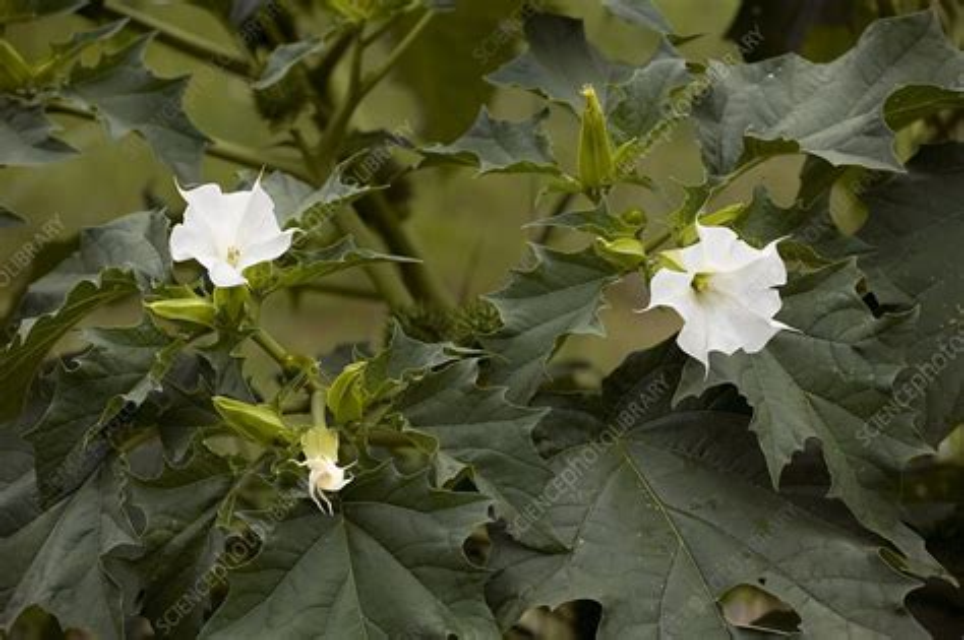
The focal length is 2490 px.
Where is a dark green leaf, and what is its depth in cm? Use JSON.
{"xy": [832, 397], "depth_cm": 101.3}
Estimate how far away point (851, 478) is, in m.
1.007
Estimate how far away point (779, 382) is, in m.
1.014
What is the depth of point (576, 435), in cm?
107.1
